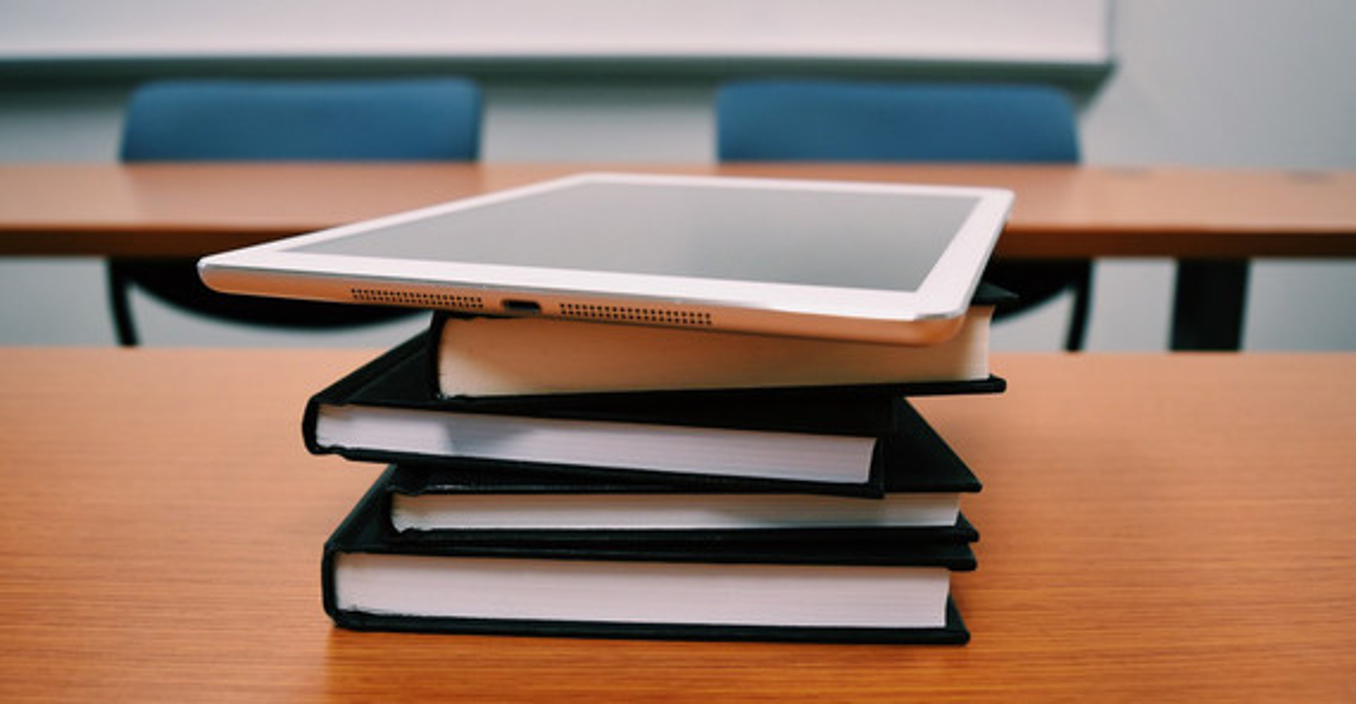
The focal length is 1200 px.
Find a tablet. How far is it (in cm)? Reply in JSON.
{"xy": [662, 253], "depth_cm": 27.5}
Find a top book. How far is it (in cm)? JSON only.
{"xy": [686, 357], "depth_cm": 26.9}
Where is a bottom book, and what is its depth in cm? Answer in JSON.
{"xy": [645, 586], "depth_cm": 26.9}
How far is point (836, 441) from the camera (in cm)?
25.8
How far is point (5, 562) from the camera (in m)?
0.298
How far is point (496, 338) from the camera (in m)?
0.272
